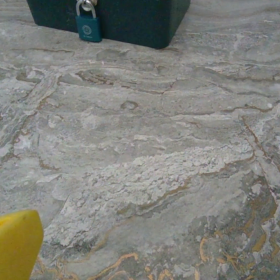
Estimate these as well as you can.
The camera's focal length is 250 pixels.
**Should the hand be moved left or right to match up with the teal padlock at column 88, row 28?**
Left, as far as I can tell.

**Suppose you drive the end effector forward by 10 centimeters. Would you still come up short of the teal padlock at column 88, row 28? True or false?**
true

